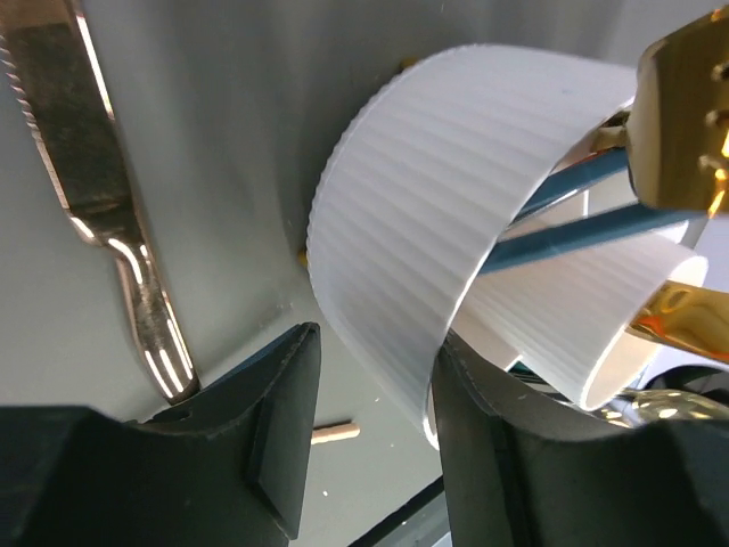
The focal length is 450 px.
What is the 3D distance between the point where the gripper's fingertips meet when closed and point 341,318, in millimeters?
13

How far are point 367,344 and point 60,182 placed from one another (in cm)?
10.4

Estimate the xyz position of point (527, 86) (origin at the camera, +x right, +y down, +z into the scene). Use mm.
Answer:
(43, -52, 121)

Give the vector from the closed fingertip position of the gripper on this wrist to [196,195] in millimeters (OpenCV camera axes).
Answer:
(-62, -47, 7)

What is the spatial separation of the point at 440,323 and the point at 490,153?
0.045 m

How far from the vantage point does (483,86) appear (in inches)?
5.10

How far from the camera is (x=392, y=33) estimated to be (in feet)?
0.551

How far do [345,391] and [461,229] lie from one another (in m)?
0.187

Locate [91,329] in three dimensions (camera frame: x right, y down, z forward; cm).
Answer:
(-10.0, 2.0, 15.8)

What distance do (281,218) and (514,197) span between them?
0.342 feet

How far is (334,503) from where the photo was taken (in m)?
0.346

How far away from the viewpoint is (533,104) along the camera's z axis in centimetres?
11.6

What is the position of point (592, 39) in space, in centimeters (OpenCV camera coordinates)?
(12.2, -12.8, 24.1)

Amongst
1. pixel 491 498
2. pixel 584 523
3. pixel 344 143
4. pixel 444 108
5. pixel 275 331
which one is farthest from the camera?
pixel 275 331

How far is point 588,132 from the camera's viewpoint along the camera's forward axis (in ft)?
0.335

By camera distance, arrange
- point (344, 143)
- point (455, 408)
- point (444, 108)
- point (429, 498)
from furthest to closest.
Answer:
point (429, 498), point (344, 143), point (444, 108), point (455, 408)

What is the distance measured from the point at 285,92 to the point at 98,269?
0.088 meters

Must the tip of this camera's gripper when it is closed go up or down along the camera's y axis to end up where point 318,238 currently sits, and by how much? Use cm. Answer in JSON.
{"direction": "up", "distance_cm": 3.2}

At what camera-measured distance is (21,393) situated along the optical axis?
15.5cm

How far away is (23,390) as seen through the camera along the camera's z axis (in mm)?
155

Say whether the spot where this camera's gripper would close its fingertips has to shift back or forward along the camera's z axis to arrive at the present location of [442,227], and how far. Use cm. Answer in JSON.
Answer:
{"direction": "back", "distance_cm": 3.4}

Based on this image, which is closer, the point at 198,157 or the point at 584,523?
the point at 584,523

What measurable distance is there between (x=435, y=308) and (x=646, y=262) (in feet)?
0.216

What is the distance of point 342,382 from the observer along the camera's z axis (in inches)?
10.54

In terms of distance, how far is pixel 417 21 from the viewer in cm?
17.2

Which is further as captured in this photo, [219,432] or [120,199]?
[120,199]

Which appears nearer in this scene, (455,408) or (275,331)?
(455,408)
